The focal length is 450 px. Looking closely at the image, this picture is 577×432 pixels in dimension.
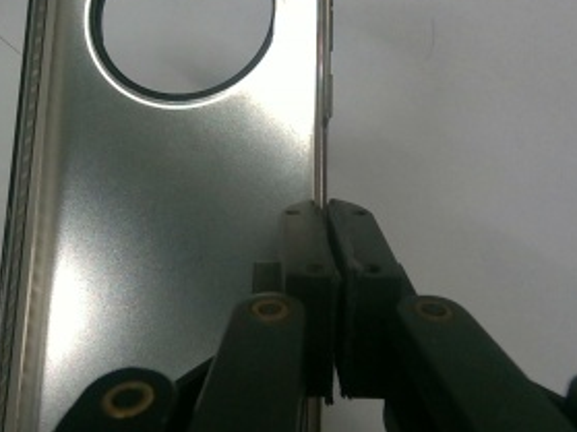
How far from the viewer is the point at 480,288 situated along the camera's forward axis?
0.15 meters

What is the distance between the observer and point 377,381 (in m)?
0.07

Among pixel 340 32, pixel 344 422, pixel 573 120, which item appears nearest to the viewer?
pixel 344 422

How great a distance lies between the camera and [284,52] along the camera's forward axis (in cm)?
11.0

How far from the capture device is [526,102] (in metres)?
0.17

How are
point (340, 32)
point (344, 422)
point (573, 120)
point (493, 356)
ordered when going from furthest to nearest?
point (340, 32), point (573, 120), point (344, 422), point (493, 356)

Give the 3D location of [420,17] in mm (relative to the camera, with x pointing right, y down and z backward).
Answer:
(56, -84, -191)

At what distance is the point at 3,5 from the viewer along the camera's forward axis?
0.22 m

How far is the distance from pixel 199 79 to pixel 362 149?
7.8 centimetres

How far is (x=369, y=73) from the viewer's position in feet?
0.61

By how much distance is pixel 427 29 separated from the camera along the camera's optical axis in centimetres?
18.8

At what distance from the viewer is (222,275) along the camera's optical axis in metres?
0.10

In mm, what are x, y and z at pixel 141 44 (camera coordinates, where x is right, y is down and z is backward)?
(-67, -79, -204)

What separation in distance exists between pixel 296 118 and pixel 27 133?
60mm

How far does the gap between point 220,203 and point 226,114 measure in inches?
0.85

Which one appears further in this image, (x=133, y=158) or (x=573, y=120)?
(x=573, y=120)

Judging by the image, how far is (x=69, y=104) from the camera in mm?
100

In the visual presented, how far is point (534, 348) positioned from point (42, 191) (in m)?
0.15

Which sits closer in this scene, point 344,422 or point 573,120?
point 344,422

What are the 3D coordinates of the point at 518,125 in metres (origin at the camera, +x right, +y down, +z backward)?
(0.086, -0.034, -0.169)

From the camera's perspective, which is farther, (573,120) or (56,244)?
(573,120)

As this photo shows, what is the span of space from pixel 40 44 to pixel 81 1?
0.047 ft

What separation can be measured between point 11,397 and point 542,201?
0.17m
